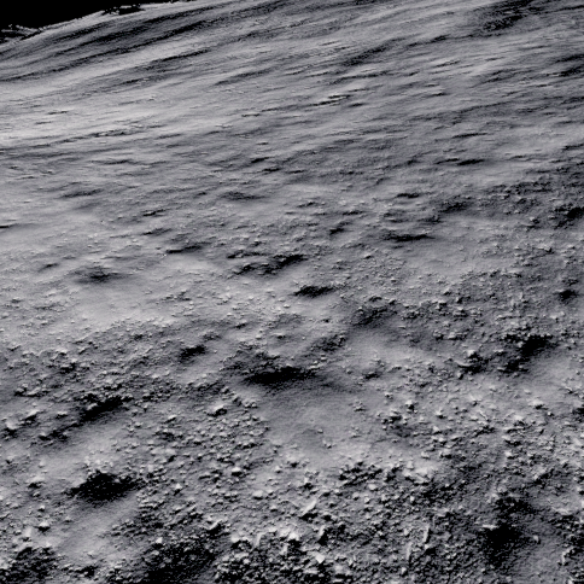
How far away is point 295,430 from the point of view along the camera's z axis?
4676mm

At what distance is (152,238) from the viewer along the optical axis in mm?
8480

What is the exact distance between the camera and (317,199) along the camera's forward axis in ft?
31.0

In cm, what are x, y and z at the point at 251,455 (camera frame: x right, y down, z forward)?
(-47, 185, 443)

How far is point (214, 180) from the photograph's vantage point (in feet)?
36.0

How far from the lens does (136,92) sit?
2596 cm

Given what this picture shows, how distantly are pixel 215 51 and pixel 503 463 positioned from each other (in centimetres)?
4130

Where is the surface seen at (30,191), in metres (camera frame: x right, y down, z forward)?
(-7.89, -3.05, 11.19)

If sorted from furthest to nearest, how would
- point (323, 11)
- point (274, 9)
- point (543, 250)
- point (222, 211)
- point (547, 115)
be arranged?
1. point (274, 9)
2. point (323, 11)
3. point (547, 115)
4. point (222, 211)
5. point (543, 250)

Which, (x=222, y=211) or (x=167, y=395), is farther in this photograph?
(x=222, y=211)

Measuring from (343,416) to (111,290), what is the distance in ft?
15.3

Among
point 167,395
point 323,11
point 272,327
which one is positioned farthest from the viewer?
point 323,11

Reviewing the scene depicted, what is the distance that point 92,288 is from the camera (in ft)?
22.6

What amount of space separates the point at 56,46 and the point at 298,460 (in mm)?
84618

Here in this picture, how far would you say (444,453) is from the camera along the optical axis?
444 centimetres

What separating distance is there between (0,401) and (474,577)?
5718 mm

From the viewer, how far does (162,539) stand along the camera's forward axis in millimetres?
3764

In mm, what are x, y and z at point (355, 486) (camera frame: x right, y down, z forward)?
(656, 2034, 4152)

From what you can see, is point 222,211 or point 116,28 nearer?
point 222,211

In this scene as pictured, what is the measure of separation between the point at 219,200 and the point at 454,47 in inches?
747

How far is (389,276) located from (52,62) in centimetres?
6497

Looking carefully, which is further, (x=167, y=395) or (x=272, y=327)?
(x=272, y=327)

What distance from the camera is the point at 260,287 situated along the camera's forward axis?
6.91 m
